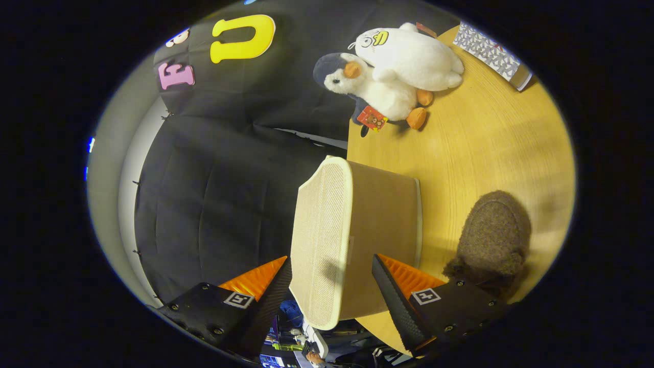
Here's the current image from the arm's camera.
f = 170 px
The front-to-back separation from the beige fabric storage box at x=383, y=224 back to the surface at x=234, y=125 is 65 centimetres.
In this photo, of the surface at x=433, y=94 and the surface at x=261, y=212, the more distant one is the surface at x=261, y=212.
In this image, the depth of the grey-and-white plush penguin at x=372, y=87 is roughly 24 centimetres.
